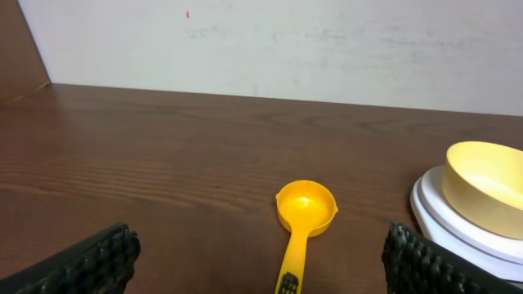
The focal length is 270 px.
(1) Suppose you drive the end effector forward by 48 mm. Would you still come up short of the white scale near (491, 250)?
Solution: Yes.
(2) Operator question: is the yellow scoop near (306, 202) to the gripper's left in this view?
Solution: No.
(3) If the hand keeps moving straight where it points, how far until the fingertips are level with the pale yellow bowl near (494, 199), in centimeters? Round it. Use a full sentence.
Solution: In the gripper's forward direction, the gap from the tips to the pale yellow bowl near (494, 199) measures 12 cm.
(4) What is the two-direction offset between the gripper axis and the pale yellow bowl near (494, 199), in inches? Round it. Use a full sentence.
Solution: The in-plane displacement from the gripper axis to the pale yellow bowl near (494, 199) amounts to 8 in to the right and 3 in down.
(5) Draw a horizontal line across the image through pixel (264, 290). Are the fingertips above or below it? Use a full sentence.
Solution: The fingertips appear above pixel (264, 290) in the image.
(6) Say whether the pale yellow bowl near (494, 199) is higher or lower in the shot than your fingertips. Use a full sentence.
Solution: The pale yellow bowl near (494, 199) is higher in the shot.
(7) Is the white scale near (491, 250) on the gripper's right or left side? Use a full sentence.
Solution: Horizontally, the white scale near (491, 250) is offset from the gripper to the right.
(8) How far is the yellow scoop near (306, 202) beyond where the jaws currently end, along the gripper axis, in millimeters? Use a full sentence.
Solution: Looking down the gripper's axis, the fingertips are behind the yellow scoop near (306, 202) by 184 mm.
